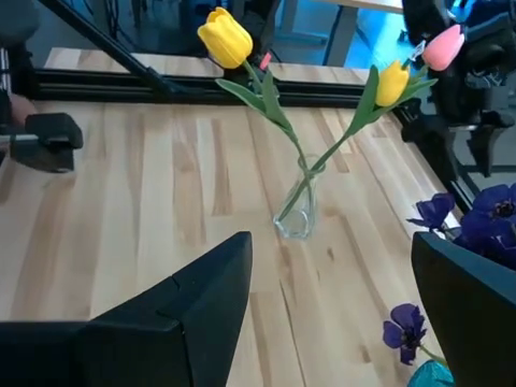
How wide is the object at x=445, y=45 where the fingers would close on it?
0.029 m.
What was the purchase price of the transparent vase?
The price of the vase cannot be determined from the photograph.
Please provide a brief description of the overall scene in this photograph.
The photograph shows a light wooden tabletop with a clear vase holding tulips, seen between two dark gripper fingers in the foreground. Dark purple flowers are visible at the right side, and parts of black mechanical equipment appear around the edges of the table.
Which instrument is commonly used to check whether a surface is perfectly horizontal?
A spirit level.
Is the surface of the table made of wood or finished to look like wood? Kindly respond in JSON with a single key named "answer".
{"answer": "yes"}
